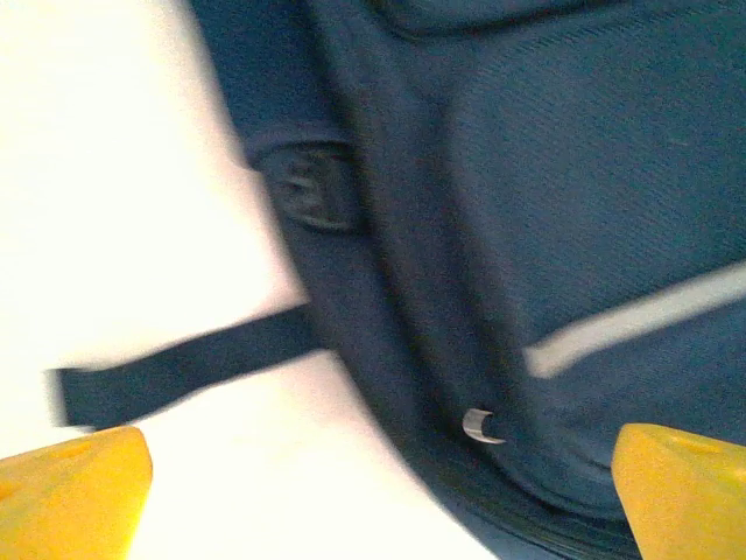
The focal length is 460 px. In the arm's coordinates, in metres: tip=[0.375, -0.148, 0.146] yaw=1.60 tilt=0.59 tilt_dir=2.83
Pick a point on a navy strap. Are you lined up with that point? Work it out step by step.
Navy strap: pixel (101, 399)
Spot straight below the gripper: (321, 382)
Offset right in the image: about -0.094 m
Offset up in the image: about -0.003 m
Image right, in the arm's axes = (cos(yaw), sin(yaw)) = (cos(1.60), sin(1.60)) = (-0.029, 1.000)
Image up, in the arm's axes = (-sin(yaw), cos(yaw)) = (-1.000, -0.029)
Move = offset right * image right + offset up * image up = -0.094 * (-0.029, 1.000) + (-0.003) * (-1.000, -0.029) = (0.006, -0.094) m
Goal = tip + move = (0.375, -0.148) + (0.006, -0.094) = (0.381, -0.242) m
Distance to move = sqrt(0.006^2 + (-0.094)^2) = 0.094 m
Lined up (within 0.02 m)? 0.094 >= 0.02, so no
